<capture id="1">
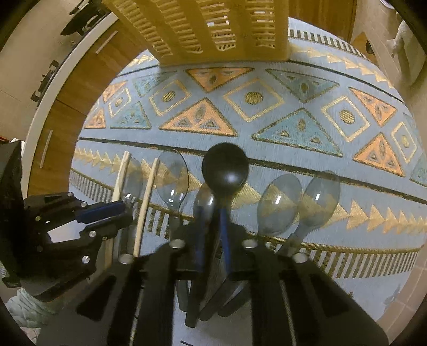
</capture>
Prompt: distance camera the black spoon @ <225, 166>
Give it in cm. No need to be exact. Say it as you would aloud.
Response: Thirteen centimetres.

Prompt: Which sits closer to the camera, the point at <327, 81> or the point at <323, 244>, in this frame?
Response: The point at <323, 244>.

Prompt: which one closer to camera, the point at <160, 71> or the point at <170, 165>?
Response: The point at <170, 165>.

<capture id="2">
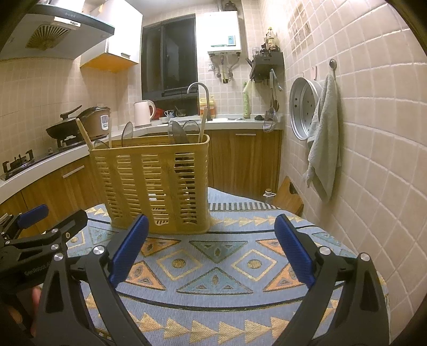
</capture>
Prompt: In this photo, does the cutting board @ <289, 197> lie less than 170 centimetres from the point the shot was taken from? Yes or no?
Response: Yes.

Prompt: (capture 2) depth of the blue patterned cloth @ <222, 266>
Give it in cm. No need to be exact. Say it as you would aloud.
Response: Nineteen centimetres.

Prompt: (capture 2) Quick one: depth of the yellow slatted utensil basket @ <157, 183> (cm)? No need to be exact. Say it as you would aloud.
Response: Twenty-two centimetres.

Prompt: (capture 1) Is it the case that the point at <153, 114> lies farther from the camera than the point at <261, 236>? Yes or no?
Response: Yes.

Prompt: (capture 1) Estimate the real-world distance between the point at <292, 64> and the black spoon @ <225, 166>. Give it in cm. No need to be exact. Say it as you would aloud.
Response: Fifteen centimetres.

